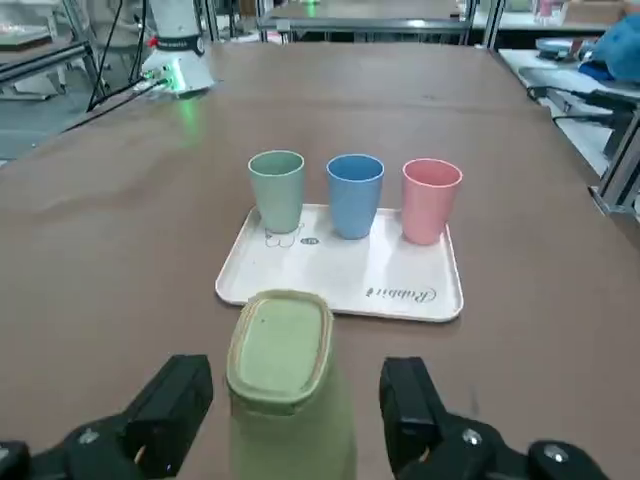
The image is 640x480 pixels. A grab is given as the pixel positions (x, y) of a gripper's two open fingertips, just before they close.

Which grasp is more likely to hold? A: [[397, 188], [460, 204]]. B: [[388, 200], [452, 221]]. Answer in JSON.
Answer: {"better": "A", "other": "slips"}

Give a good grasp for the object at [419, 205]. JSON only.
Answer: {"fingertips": [[396, 199], [462, 202]]}

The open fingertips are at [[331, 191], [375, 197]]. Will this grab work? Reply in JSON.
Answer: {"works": false, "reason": "too_narrow"}

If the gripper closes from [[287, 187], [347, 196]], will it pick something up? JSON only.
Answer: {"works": false, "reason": "finger_hits_object"}

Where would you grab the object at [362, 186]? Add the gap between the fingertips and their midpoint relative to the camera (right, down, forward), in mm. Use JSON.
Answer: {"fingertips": [[321, 196], [387, 198]], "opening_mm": 88, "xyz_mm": [42, -63, 522]}

